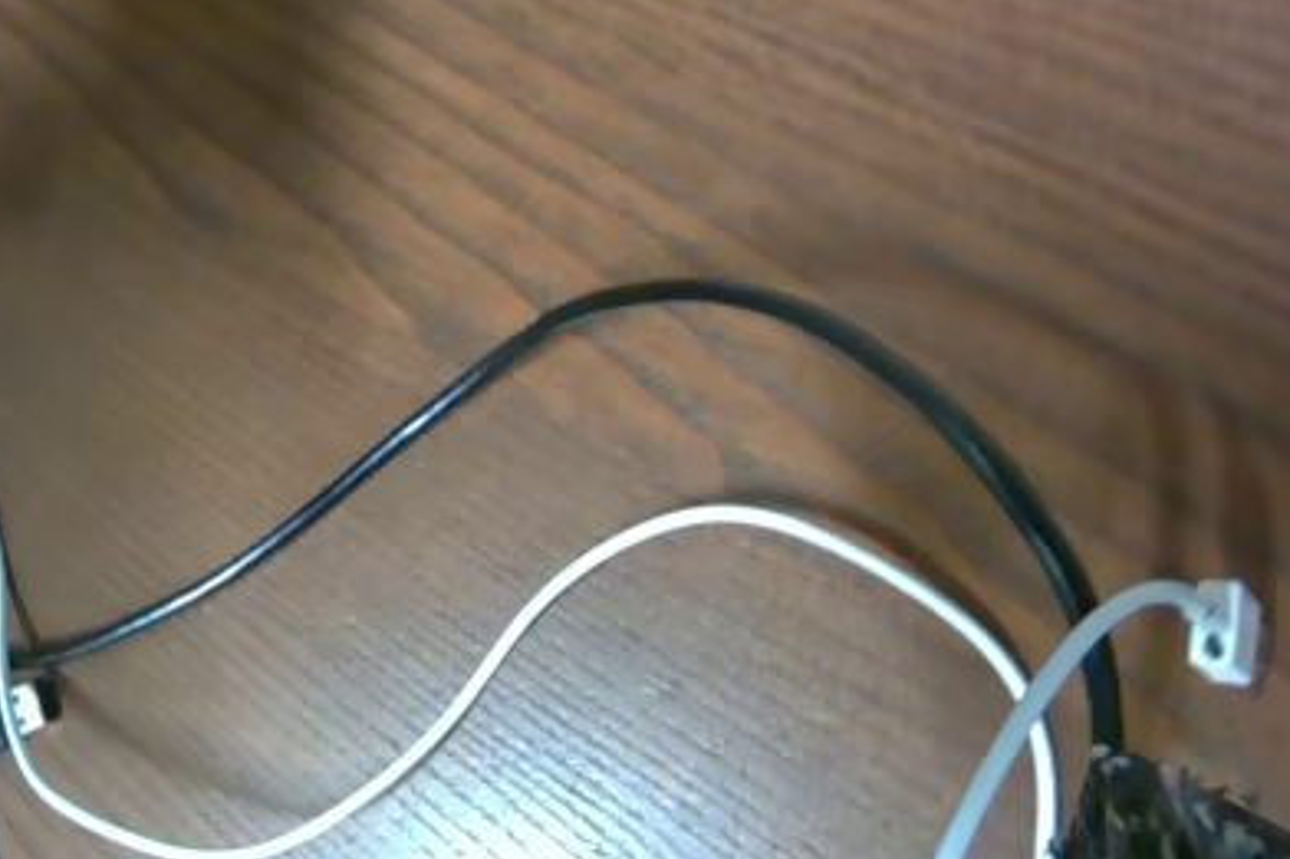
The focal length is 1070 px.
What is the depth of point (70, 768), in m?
0.275
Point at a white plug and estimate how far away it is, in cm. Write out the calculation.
Location: (1225, 640)
Edge pixels: (1225, 580), (1225, 686)
Size in the image = 686 − 580 = 106 px
Physical size ≈ 1.8 cm
Depth = focal length × physical size / size in the image = 1070 × 1.8 / 106 = 18.2 cm
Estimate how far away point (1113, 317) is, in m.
0.200
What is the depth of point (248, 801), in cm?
25.4
